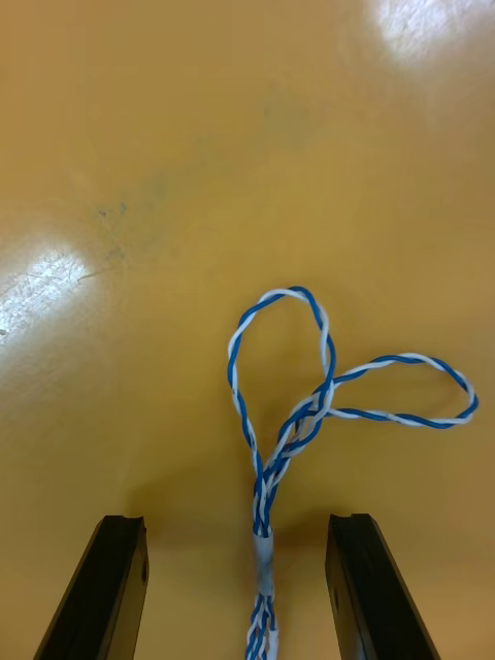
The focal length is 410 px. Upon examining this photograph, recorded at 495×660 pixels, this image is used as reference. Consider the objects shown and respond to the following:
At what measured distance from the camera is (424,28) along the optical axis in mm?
75

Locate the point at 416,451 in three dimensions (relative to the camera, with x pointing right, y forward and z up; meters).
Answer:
(0.045, 0.102, -0.030)

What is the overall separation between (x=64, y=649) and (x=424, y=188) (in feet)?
0.356

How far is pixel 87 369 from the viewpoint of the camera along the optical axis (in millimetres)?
97

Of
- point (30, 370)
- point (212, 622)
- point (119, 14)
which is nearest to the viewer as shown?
point (119, 14)

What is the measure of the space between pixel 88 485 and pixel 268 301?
68mm

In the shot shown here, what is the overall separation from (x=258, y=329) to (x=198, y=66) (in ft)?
0.178

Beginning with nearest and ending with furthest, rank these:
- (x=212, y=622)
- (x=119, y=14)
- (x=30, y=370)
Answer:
(x=119, y=14) < (x=30, y=370) < (x=212, y=622)

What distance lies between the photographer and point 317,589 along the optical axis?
0.116 m

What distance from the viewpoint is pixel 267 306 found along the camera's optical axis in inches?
3.60

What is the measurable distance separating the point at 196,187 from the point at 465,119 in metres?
0.055

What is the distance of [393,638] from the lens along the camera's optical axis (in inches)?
2.70

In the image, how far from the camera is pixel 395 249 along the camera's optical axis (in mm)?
87

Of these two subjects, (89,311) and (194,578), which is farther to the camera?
(194,578)

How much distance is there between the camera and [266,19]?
0.075 meters

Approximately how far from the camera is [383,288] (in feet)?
0.294

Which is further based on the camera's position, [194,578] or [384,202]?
[194,578]

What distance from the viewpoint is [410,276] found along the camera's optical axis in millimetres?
89

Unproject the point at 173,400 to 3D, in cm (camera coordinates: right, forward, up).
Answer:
(-1.6, 9.9, -1.7)

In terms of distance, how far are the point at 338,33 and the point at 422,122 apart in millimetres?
23

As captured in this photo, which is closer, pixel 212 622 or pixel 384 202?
pixel 384 202

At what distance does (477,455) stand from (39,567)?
0.124 meters

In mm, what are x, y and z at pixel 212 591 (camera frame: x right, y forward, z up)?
(-7, 117, -76)
